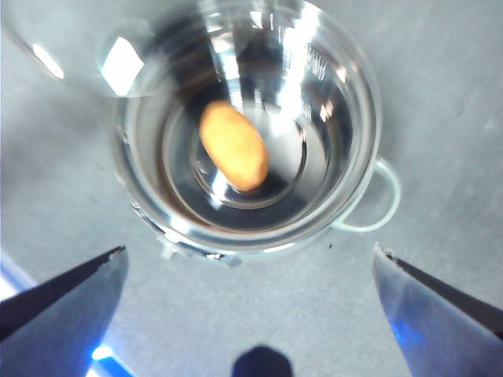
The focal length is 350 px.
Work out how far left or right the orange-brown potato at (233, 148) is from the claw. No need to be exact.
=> 2 centimeters left
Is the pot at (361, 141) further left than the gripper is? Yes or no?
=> No
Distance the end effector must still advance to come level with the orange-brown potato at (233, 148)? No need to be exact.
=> 21 centimeters
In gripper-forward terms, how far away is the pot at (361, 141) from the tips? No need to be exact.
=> 20 centimeters
